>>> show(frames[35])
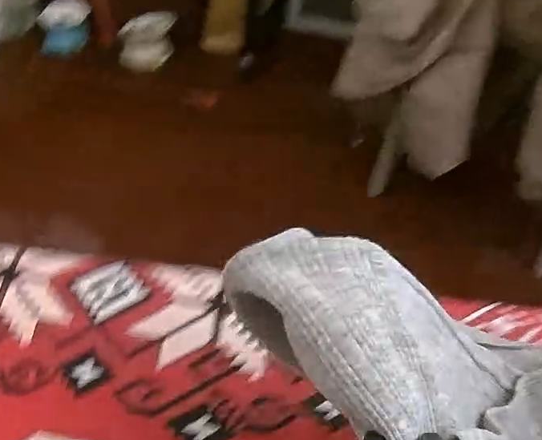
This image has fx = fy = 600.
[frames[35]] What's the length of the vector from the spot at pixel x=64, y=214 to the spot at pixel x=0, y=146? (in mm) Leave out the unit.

292

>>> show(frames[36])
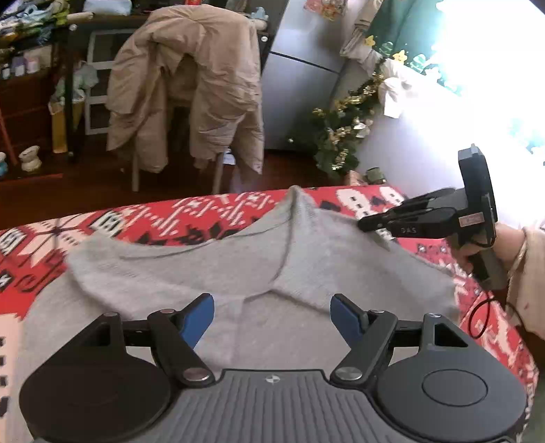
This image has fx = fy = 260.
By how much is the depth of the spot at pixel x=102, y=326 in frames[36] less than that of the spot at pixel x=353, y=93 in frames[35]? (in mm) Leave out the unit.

941

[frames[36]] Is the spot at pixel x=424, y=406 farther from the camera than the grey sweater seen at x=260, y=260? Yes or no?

No

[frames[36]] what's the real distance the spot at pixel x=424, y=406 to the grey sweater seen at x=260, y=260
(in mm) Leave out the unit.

212

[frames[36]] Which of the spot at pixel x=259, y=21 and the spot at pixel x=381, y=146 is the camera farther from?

spot at pixel x=381, y=146

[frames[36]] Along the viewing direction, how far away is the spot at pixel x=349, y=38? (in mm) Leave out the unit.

1037

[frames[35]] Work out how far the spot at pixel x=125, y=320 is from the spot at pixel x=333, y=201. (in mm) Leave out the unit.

863

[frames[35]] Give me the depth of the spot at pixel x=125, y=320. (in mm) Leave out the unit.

317

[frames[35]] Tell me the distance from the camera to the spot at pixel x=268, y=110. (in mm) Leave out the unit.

1351

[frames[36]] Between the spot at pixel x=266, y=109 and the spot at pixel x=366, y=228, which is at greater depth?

spot at pixel x=266, y=109

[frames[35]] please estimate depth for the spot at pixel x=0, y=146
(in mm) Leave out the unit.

1222

